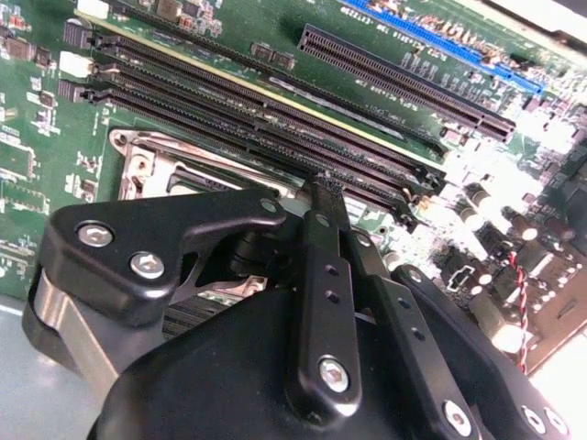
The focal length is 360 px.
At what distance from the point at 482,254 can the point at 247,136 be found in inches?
4.99

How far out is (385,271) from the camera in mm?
112

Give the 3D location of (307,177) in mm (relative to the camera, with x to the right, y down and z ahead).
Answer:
(7, -18, 157)

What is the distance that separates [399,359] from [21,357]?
0.200 metres

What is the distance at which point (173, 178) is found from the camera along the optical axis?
0.525ft

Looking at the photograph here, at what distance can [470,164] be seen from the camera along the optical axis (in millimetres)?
158

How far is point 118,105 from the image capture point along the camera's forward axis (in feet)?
0.478

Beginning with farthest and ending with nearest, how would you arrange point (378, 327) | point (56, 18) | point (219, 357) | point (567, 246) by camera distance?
1. point (567, 246)
2. point (56, 18)
3. point (378, 327)
4. point (219, 357)

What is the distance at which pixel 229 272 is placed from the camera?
10.8 centimetres

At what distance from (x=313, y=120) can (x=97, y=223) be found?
0.094 meters

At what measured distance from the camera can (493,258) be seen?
164 millimetres

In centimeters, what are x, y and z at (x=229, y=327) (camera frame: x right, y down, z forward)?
(-1.2, 2.2, 7.1)

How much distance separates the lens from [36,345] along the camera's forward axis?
8.1 cm

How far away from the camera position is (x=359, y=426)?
0.063m

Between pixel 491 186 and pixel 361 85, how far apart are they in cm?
7.5

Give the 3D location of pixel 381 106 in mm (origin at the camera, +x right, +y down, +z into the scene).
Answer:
(36, -45, 147)

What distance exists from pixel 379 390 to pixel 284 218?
0.055 metres

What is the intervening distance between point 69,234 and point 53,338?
26 mm

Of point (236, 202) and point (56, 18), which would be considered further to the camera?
point (56, 18)

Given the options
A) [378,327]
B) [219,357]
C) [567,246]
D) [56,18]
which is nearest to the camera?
[219,357]

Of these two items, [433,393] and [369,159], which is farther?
[369,159]

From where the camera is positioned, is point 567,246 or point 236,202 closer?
point 236,202

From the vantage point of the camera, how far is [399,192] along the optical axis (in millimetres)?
160
